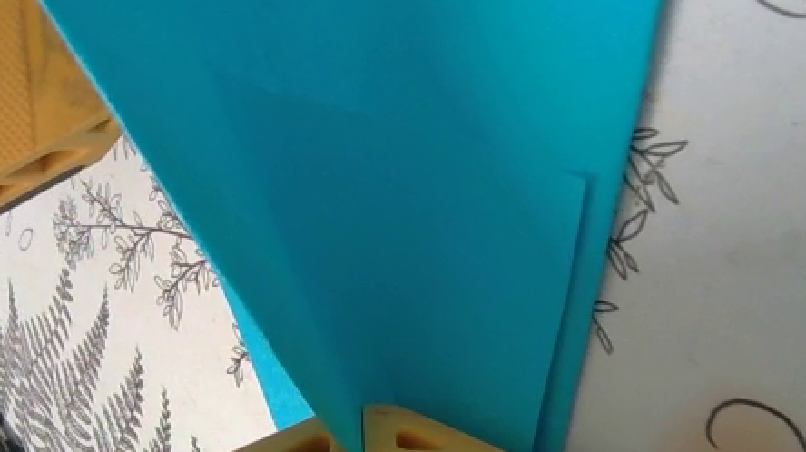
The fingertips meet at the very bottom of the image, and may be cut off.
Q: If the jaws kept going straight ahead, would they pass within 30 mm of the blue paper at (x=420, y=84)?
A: No.
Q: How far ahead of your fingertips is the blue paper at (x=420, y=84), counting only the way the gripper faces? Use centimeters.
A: ~0.9 cm.
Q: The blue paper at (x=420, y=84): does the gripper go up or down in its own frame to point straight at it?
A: Up.
